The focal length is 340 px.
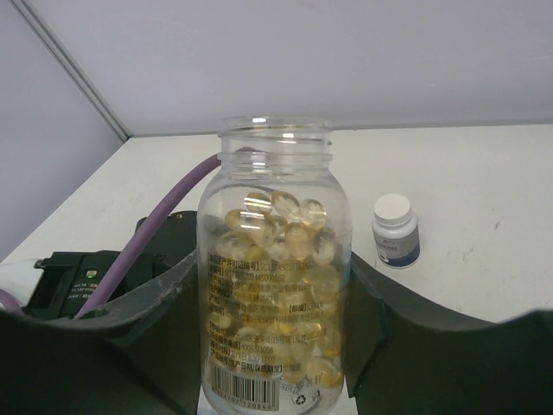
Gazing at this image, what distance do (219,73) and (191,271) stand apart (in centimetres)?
68.9

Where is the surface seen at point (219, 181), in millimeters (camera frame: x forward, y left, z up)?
(100, 17, 8)

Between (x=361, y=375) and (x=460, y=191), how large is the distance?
430mm

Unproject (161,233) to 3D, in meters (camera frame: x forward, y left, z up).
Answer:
(0.226, 0.078, -0.016)

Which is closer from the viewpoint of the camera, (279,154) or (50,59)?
(279,154)

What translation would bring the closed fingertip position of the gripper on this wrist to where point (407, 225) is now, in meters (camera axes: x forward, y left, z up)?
(0.215, -0.142, 0.001)

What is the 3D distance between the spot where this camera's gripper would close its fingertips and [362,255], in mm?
313

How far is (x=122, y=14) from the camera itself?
2.303 feet

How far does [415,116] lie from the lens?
59.8cm

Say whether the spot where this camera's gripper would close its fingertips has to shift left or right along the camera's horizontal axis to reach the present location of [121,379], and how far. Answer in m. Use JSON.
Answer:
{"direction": "left", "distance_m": 0.027}

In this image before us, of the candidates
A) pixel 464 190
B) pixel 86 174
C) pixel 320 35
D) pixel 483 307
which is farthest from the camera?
pixel 86 174

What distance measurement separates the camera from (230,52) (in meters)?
0.661

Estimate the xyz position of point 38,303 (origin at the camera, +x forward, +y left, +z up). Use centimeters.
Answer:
(24.1, 17.3, -6.7)

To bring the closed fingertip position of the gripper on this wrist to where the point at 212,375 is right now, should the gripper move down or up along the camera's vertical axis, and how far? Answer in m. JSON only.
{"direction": "down", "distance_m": 0.030}

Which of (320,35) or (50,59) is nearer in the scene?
(320,35)

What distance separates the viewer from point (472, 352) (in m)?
0.048

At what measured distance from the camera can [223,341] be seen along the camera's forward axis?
92 millimetres

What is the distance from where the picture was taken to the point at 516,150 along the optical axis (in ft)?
1.549

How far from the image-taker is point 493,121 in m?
0.539

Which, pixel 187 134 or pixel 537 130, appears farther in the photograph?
pixel 187 134

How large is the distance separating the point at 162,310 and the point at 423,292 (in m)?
0.362

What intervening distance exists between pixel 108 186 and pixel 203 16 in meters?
0.464

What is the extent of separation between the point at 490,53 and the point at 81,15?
82.8cm

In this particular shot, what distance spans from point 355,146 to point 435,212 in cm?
20.8

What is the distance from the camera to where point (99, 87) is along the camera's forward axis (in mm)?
932

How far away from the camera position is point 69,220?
2.558ft

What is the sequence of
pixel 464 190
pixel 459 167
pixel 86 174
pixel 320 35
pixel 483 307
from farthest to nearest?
1. pixel 86 174
2. pixel 320 35
3. pixel 459 167
4. pixel 464 190
5. pixel 483 307
